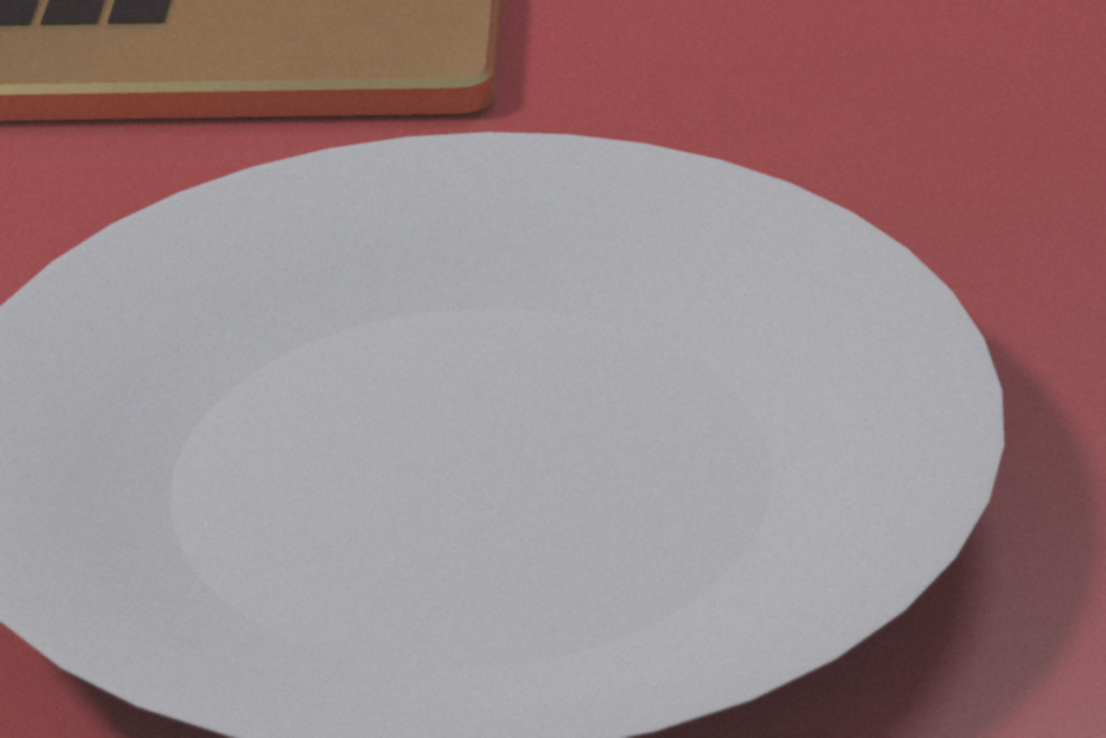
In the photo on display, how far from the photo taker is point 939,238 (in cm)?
72.1

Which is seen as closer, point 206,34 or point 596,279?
point 596,279

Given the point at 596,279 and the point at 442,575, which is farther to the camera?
the point at 596,279

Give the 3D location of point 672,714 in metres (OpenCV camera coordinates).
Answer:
(0.023, 0.065, 0.539)

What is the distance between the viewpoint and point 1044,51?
31.51 inches

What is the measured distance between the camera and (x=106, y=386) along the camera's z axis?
2.155 feet

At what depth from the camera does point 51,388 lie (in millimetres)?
649

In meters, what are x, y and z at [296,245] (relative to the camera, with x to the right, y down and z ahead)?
(-0.063, -0.030, 0.700)

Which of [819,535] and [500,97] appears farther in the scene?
[500,97]

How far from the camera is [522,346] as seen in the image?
2.228 feet

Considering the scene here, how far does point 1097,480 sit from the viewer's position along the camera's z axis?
2.085ft

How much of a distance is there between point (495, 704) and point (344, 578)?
61 millimetres

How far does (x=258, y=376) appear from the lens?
672 mm

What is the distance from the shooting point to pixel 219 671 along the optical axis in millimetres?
571

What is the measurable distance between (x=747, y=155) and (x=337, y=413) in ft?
0.51

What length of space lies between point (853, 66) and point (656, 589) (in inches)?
9.54

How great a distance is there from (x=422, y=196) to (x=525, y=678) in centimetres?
17.4
